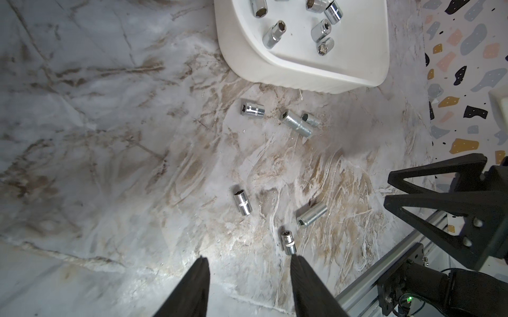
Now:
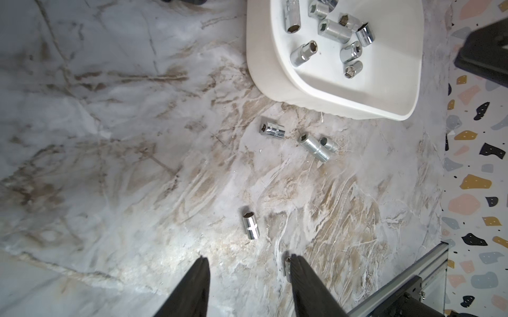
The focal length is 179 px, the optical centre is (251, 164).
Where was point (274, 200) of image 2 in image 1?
[264, 177]
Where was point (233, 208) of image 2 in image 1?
[224, 187]
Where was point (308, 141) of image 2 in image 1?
[289, 117]
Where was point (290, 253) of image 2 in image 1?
[285, 228]
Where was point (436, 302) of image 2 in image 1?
[441, 266]
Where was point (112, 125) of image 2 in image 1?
[97, 116]
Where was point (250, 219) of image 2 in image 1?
[240, 196]
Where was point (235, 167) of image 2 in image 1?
[221, 149]
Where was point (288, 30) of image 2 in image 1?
[256, 15]
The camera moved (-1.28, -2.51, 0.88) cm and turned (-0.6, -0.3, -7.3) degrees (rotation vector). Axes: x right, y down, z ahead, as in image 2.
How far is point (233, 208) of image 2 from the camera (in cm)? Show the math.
In image 1: (224, 187)
Lens distortion: small
With the camera's turn undone = (224, 187) rotated by (0.6, 0.3, 7.3) degrees = (222, 182)
Disparity in y = 182 - 208 = -26 px
Pixels from centre = 182 - 164 = 18 px
Depth = (focal length × move down - pixels from centre × move ahead) / disparity = (179 × (-2.51) - 18 × 0.88) / (-26) = (-449.29 - 15.84) / (-26) = -465.13 / (-26) = 17.9 cm
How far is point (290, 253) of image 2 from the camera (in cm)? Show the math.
In image 1: (285, 228)
Lens distortion: small, but non-square pixels can throw off triangulation
Estimated depth ≈ 22.9 cm
